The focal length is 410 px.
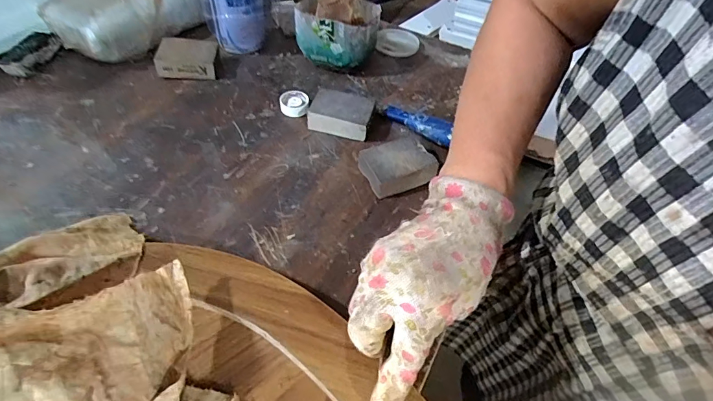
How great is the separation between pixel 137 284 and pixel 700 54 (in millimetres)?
320

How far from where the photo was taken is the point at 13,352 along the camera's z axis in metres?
0.200

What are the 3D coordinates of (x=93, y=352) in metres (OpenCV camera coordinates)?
(-0.146, 0.084, 0.229)

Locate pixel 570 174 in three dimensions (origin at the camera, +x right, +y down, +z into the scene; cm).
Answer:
(13.3, -1.6, 25.7)

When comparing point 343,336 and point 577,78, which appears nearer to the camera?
point 577,78

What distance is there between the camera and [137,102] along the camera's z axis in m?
0.481

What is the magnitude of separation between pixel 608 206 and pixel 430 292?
0.358ft

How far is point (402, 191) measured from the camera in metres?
0.423

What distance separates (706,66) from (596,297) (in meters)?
0.171

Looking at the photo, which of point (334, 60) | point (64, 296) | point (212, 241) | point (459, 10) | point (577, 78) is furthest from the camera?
point (459, 10)

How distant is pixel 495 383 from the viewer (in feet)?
1.978

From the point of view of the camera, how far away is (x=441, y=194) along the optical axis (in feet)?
0.980

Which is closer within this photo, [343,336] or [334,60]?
[343,336]

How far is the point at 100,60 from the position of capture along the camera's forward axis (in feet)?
1.685

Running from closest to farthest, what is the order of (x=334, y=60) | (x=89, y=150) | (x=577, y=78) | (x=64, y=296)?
(x=577, y=78) < (x=64, y=296) < (x=89, y=150) < (x=334, y=60)

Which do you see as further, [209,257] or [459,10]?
[459,10]

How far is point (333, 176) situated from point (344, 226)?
6.6 centimetres

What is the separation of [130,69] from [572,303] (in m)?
0.562

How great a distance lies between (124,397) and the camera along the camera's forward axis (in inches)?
9.05

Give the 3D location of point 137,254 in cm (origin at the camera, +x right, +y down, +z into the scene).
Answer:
(-17.0, 4.2, 32.1)

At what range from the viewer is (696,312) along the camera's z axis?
0.204m

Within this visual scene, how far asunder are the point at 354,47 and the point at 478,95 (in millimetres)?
226

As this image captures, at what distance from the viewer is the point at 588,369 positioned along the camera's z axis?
1.123 ft
